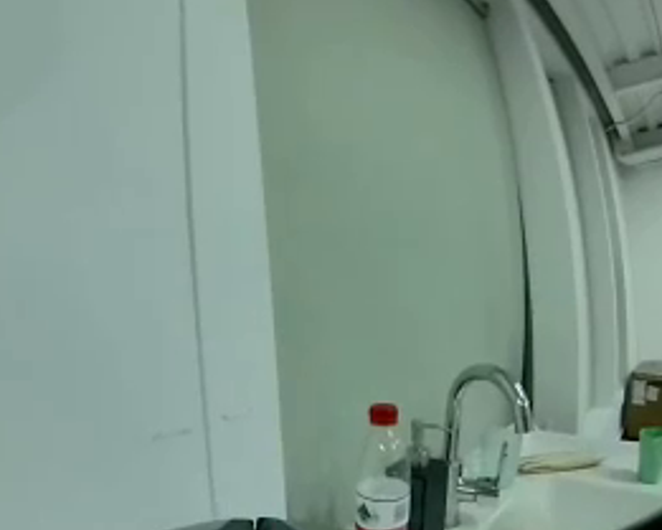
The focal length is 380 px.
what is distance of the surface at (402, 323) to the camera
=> Roughly 98.6 centimetres from the viewpoint.
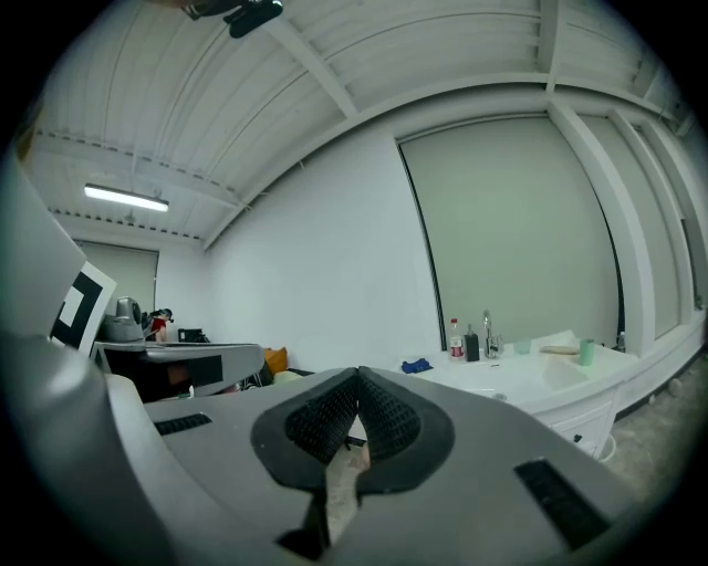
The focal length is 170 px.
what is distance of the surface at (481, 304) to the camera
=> Roughly 99.7 centimetres from the viewpoint.
